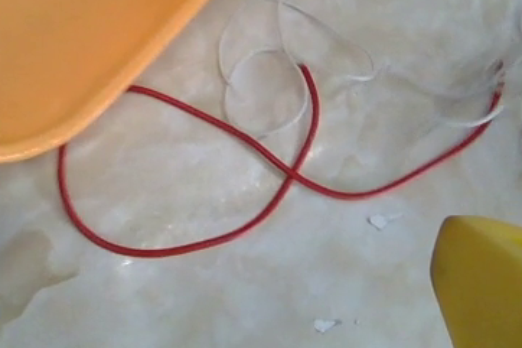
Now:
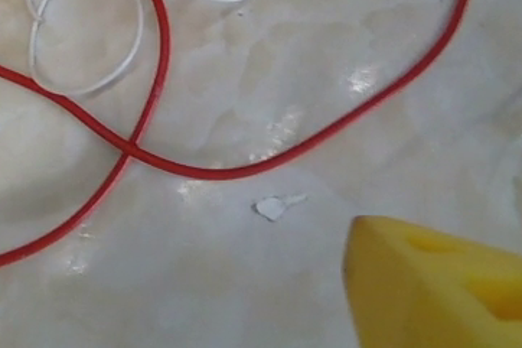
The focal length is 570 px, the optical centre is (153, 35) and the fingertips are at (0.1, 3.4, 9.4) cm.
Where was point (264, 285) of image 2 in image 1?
[375, 270]
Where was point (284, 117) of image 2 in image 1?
[386, 163]
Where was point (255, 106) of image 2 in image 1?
[368, 153]
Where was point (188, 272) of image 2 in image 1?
[328, 258]
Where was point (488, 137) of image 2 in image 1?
[513, 186]
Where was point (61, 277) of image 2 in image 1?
[249, 256]
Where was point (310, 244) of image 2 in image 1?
[403, 246]
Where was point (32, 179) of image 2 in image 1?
[229, 190]
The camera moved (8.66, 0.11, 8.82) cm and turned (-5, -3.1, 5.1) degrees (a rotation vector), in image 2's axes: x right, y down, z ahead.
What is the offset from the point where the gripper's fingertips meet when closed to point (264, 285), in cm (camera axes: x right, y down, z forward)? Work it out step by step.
Match in image 1: (375, 270)
Lens distortion: small
Without the rotation = (375, 270) rotated by (5, 3.1, -5.1) degrees = (422, 197)
Parallax in x = 422 - 264 = 158 px
Pixels from centre = 422 - 153 = 269 px
Depth = (focal length * move right - pixels from centre * move ahead) / parallax = (570 * 8.66 - 269 * 8.82) / 158 = (4936.2 - 2372.58) / 158 = 2563.62 / 158 = 16.2 cm
Right of the camera = (x - centre x) * depth / focal length = (264 - 153) * 16.2 / 570 = 3.2 cm
Down from the camera = (y - centre y) * depth / focal length = (285 - 35) * 16.2 / 570 = 7.1 cm
From the fingertips = (right, down, depth) - fingertips = (3.2, 7.1, 16.2) - (0.1, 3.4, 9.4) = (3.1, 3.7, 6.8) cm
Would closing now pinch that exact spot? no
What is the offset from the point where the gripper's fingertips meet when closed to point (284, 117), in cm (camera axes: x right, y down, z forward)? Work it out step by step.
Match in image 1: (386, 163)
Lens distortion: small
Without the rotation = (386, 163) rotated by (5, 3.1, -5.1) degrees = (428, 91)
Parallax in x = 428 - 284 = 144 px
Pixels from centre = 428 - 153 = 275 px
Depth = (focal length * move right - pixels from centre * move ahead) / parallax = (570 * 8.66 - 275 * 8.82) / 144 = (4936.2 - 2425.5) / 144 = 2510.7 / 144 = 17.4 cm
Right of the camera = (x - centre x) * depth / focal length = (284 - 153) * 17.4 / 570 = 4.0 cm
Down from the camera = (y - centre y) * depth / focal length = (117 - 35) * 17.4 / 570 = 2.5 cm
From the fingertips = (right, down, depth) - fingertips = (4.0, 2.5, 17.4) - (0.1, 3.4, 9.4) = (3.9, -0.9, 8.0) cm
Would closing now pinch that exact spot? no
